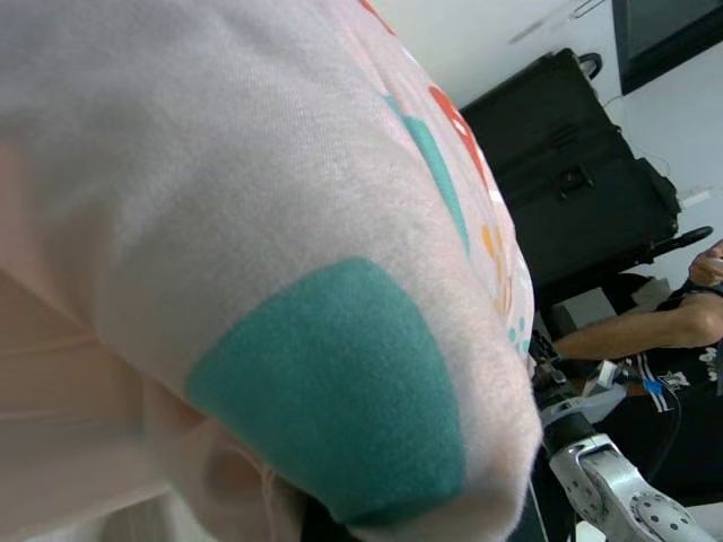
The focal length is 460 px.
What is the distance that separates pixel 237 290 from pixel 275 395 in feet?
0.05

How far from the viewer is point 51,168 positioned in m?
0.07

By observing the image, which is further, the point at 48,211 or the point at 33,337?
the point at 33,337

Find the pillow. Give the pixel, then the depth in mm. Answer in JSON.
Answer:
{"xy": [284, 283], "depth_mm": 66}

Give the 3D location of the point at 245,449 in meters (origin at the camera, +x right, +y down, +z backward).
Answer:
(-0.023, 0.034, -0.086)

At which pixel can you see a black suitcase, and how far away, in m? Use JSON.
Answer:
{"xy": [565, 192], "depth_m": 1.332}

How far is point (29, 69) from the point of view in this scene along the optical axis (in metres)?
0.08

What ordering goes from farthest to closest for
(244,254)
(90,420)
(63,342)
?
1. (90,420)
2. (63,342)
3. (244,254)

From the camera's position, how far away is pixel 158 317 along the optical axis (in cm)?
7.1

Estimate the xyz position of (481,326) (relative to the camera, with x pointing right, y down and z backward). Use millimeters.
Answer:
(18, 9, -74)

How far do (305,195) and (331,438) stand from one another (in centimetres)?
3.6

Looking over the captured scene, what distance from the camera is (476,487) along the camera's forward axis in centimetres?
7.0

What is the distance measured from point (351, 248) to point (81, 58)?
2.27 inches

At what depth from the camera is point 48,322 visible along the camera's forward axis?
0.12m

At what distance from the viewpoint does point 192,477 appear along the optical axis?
95mm

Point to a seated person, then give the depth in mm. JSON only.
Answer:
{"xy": [644, 328], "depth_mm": 1039}

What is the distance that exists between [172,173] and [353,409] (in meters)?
0.04

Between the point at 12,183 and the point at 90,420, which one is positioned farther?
the point at 90,420

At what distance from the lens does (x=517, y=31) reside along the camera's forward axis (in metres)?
1.22

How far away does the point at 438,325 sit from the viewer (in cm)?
6.9
